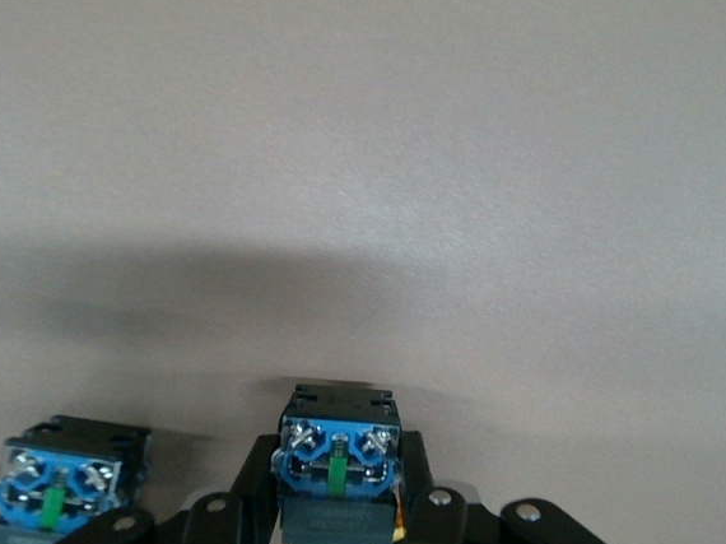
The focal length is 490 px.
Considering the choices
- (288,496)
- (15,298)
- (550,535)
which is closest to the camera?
(550,535)

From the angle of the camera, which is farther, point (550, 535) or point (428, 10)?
point (428, 10)

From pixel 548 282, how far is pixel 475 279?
2.7cm

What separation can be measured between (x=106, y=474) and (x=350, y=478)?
0.245 feet

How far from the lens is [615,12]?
17.6 cm

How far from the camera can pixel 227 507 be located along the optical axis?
11.4 cm

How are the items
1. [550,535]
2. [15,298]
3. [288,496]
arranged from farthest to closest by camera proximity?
[15,298], [288,496], [550,535]

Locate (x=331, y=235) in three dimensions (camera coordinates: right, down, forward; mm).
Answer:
(-11, -13, 172)

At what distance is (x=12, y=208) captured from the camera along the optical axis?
0.16 metres

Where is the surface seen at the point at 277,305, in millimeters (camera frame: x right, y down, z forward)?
(-30, 11, 171)

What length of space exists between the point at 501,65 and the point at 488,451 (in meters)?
0.14

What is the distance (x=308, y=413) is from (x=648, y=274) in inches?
5.33

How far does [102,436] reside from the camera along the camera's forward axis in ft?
0.52

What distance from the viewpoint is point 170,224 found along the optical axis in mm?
167

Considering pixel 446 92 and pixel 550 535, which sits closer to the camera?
pixel 550 535

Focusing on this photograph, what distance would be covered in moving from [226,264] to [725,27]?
0.20 metres

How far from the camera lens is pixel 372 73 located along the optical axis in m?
0.17

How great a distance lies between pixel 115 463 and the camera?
14.6cm

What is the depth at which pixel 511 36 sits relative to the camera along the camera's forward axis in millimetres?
173

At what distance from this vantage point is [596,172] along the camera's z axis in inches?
7.02

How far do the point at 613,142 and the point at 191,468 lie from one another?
19.1 cm

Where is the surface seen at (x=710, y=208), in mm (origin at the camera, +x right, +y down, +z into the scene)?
(131, -24, 183)

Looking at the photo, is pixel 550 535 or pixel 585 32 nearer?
pixel 550 535
